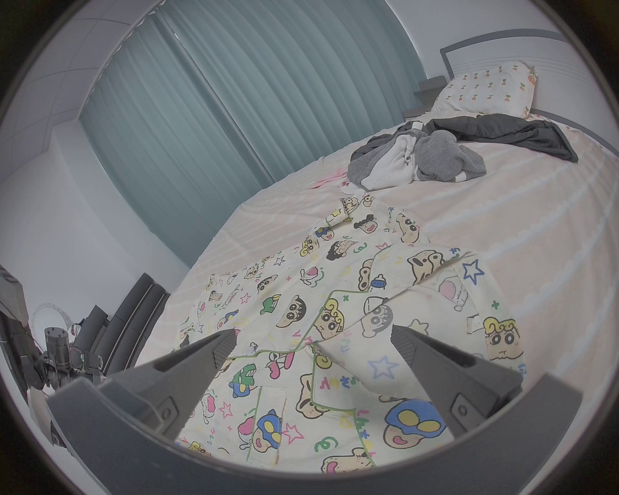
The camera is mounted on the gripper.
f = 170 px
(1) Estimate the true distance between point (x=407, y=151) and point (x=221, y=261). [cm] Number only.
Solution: 65.7
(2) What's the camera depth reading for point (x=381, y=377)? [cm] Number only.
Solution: 11.8
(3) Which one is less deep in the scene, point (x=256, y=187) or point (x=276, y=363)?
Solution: point (x=276, y=363)
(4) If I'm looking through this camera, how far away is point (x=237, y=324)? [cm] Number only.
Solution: 26.6
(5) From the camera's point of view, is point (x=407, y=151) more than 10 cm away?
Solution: Yes
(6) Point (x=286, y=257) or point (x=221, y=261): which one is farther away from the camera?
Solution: point (x=221, y=261)
